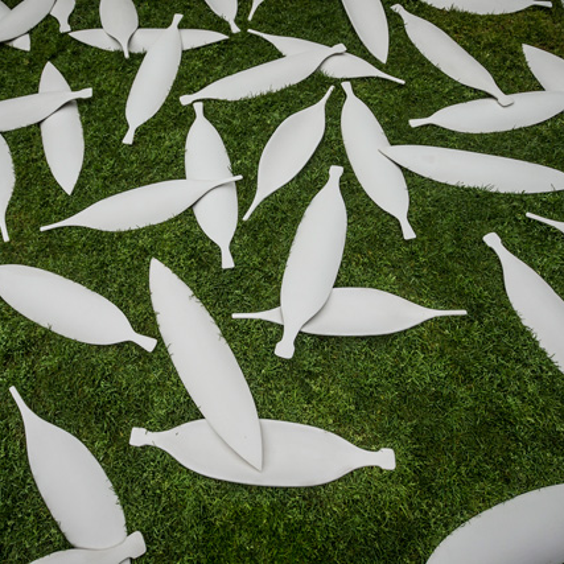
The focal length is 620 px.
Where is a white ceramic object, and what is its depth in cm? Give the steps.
Position in the image: (280, 453)
Endpoints: (130, 443), (394, 464)
Size in pixels = √((394 - 130)² + (464 - 443)²) = 265 px
True size ≈ 49.0 cm
Distance = focal length × true size / size in pixels = 620 × 49.0 / 265 = 114.6 cm
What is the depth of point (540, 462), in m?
1.16
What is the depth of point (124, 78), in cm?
154.4
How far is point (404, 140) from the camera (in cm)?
145.1
